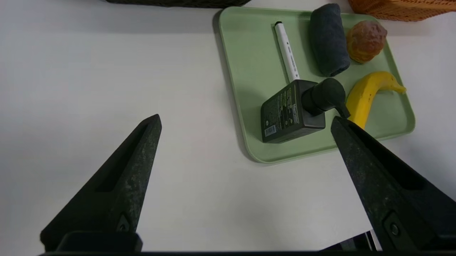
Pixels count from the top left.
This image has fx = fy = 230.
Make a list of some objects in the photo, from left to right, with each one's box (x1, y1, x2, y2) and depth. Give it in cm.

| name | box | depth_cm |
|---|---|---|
| green tray | [219, 7, 415, 164] | 38.1 |
| black pump bottle | [261, 78, 350, 143] | 26.7 |
| white marker | [275, 21, 300, 83] | 39.0 |
| dark gray rolled cloth | [309, 4, 350, 77] | 39.6 |
| yellow banana | [346, 71, 406, 129] | 39.3 |
| brown bread roll | [346, 21, 387, 63] | 42.3 |

